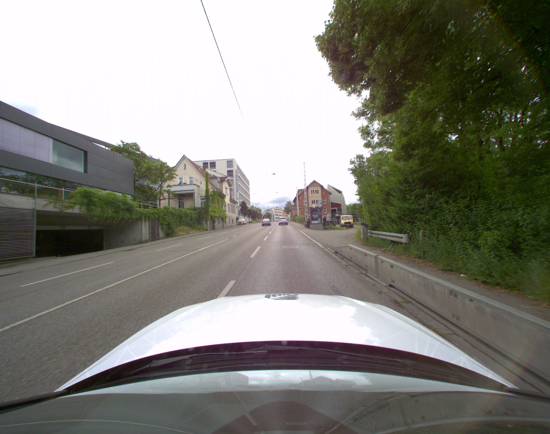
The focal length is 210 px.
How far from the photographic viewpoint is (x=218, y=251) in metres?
9.67

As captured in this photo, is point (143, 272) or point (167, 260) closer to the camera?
point (143, 272)

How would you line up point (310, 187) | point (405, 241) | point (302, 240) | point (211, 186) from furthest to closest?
point (310, 187) → point (211, 186) → point (302, 240) → point (405, 241)

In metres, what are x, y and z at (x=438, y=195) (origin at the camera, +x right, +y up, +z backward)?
(5.31, 0.68, -6.85)

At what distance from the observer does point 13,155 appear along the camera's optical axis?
14089 millimetres

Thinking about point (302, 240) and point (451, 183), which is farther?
point (302, 240)

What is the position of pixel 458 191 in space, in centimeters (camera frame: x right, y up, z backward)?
(618, 82, -709)

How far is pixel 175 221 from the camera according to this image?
82.5 ft

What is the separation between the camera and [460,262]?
4938mm

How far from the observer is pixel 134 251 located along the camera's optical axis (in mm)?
12208

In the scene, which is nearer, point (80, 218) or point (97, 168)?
point (80, 218)

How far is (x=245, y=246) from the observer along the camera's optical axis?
10859 mm

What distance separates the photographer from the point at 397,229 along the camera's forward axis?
8.63 meters

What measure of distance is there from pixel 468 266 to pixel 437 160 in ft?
14.1

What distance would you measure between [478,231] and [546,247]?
3.95ft

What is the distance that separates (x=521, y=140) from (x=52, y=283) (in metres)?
13.0

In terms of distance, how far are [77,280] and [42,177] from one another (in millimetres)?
17188

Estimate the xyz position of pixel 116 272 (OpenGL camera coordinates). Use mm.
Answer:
(-5081, -1758, -6436)

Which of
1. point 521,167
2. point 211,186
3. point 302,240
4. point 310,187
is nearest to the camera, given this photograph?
point 521,167

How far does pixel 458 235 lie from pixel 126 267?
1038 cm

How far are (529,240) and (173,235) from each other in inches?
1018

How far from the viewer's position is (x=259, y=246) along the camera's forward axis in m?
10.7

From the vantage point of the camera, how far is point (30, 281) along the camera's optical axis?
20.5ft
